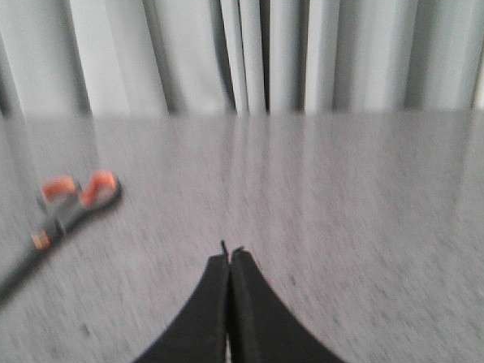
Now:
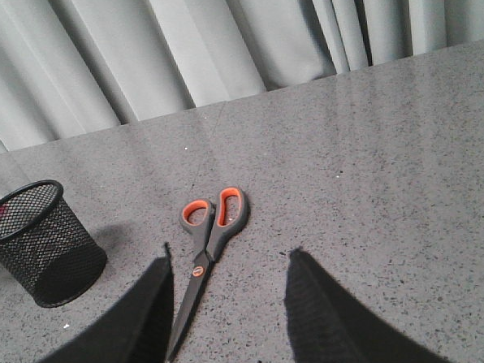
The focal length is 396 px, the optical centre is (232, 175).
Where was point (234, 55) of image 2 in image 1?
[142, 68]
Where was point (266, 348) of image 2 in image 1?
[100, 320]
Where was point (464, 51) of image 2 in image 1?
[345, 111]
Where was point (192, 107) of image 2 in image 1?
[88, 112]
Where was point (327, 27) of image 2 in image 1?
[235, 65]
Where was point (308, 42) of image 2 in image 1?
[216, 76]
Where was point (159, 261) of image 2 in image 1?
on the gripper
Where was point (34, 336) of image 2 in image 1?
out of view
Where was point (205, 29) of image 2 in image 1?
[118, 34]
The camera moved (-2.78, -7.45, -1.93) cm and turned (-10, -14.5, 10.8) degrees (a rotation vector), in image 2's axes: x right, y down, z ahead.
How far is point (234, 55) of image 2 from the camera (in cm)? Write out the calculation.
In image 1: (142, 68)
Lens distortion: small
Without the rotation = (142, 68) rotated by (10, 14.5, -10.8) degrees = (216, 5)
Disparity in y = 5 − 55 = -50 px
Pixels from centre = 5 − 175 = -170 px
Depth = (focal length × move down − pixels from centre × move ahead) / disparity = (396 × (-7.45) − (-170) × (-1.93)) / (-50) = (-2950.2 − 328.1) / (-50) = -3278.3 / (-50) = 65.6 cm
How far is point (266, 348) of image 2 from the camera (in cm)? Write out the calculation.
In image 1: (100, 320)
Lens distortion: small
Without the rotation = (100, 320) rotated by (10, 14.5, -10.8) degrees = (228, 252)
Disparity in y = 252 − 348 = -96 px
Pixels from centre = 252 − 175 = 77 px
Depth = (focal length × move down − pixels from centre × move ahead) / disparity = (396 × (-7.45) − 77 × (-1.93)) / (-96) = (-2950.2 − (-148.61)) / (-96) = -2801.59 / (-96) = 29.2 cm
